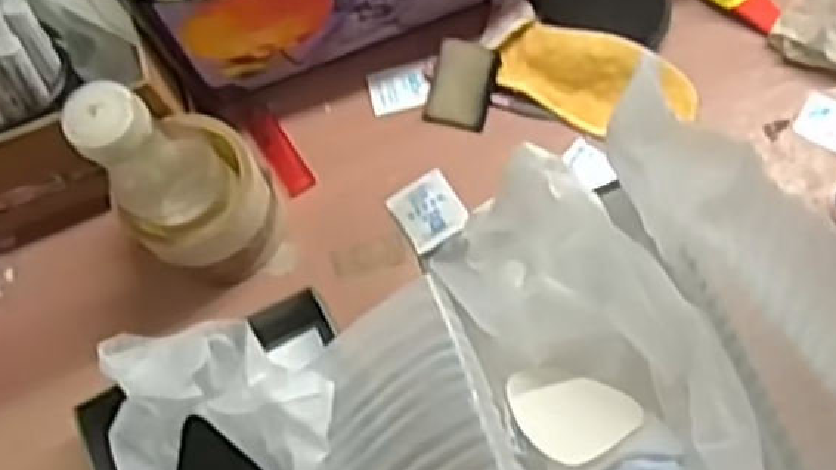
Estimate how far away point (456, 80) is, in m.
0.714
